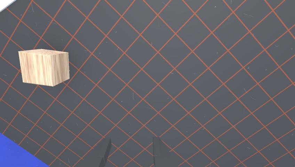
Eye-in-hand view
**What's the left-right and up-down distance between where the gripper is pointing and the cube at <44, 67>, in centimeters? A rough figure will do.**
11 cm left and 6 cm up to line up with the cube at <44, 67>.

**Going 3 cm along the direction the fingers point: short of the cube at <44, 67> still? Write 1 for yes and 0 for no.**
1

